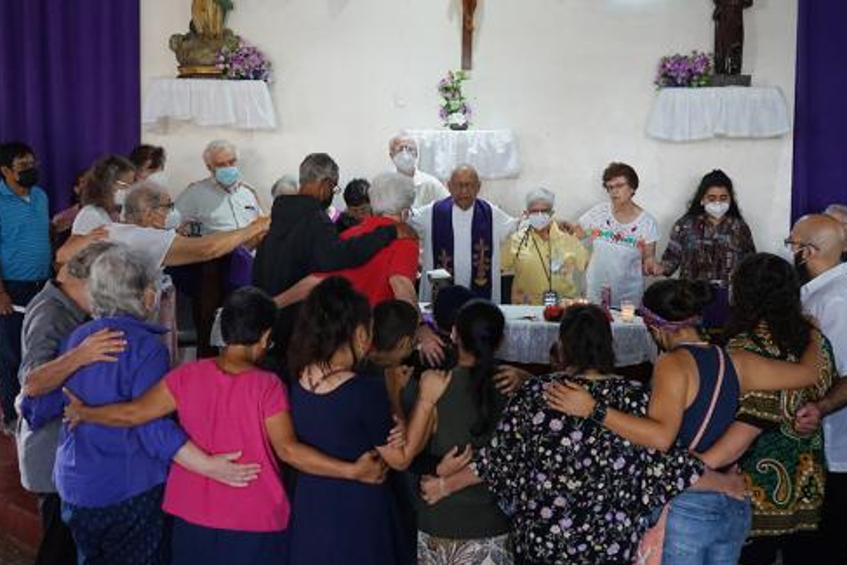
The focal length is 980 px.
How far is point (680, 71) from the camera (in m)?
6.613
